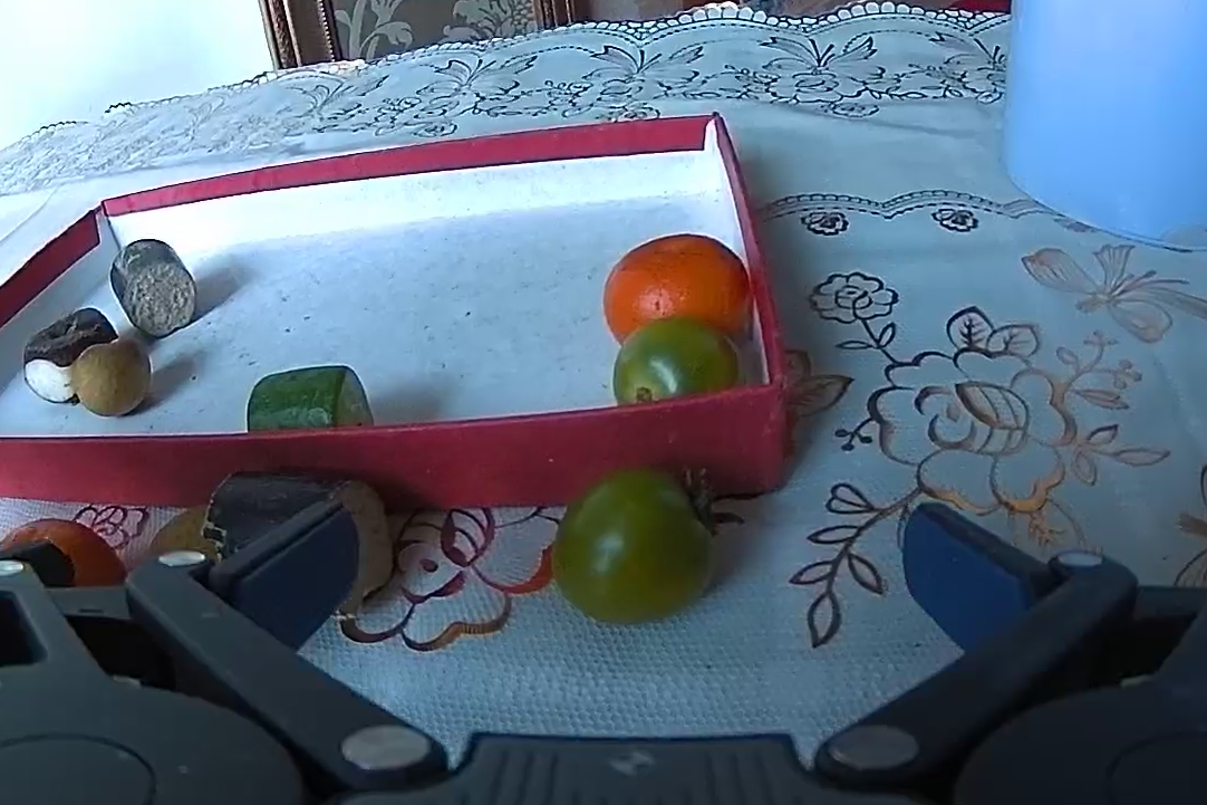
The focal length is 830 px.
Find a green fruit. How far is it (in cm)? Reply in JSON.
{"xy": [633, 548], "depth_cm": 16.4}
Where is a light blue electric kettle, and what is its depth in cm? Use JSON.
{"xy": [1171, 49], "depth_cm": 25.7}
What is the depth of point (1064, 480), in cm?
19.2
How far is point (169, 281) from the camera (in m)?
0.301
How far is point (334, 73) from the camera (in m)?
0.652
